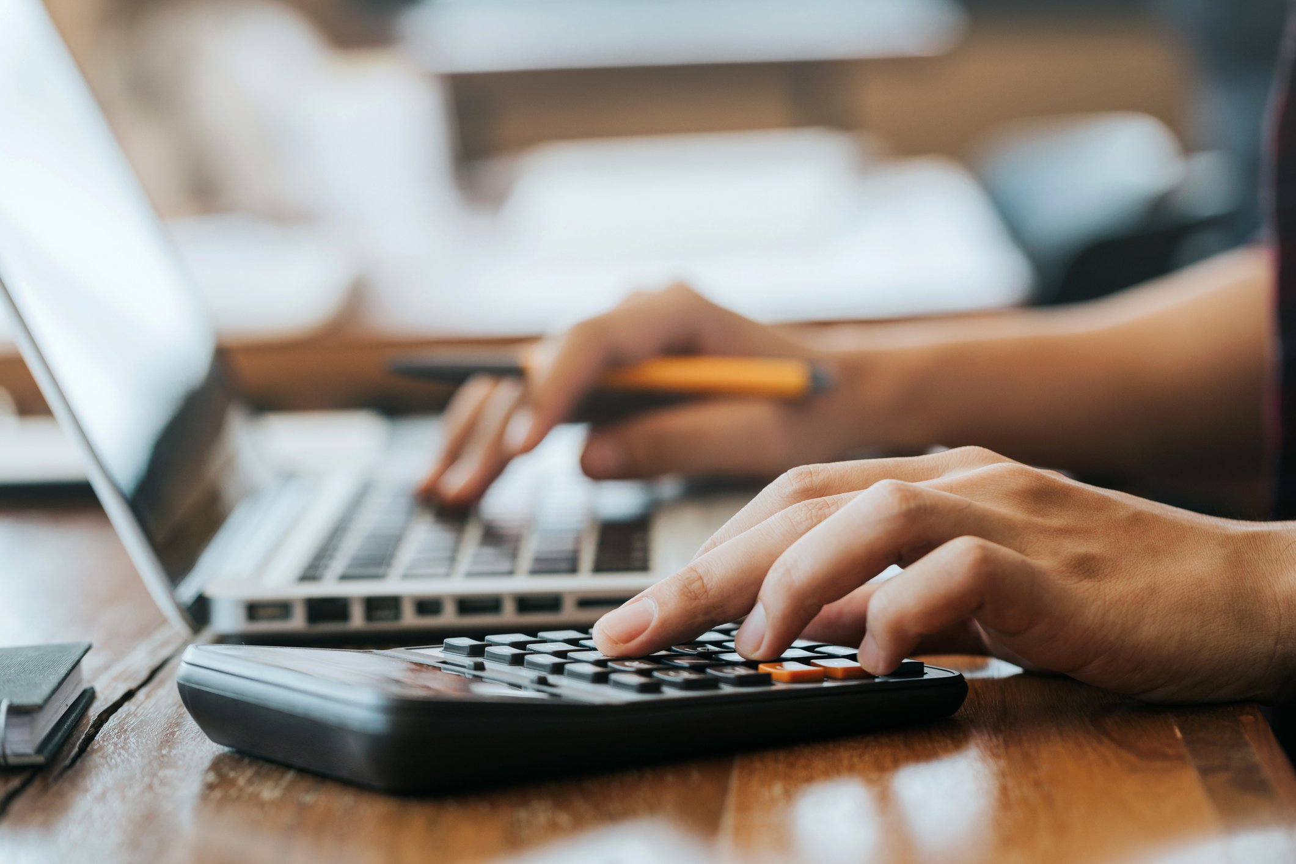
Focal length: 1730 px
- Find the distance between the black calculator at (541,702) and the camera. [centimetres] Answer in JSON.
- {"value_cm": 38.2}
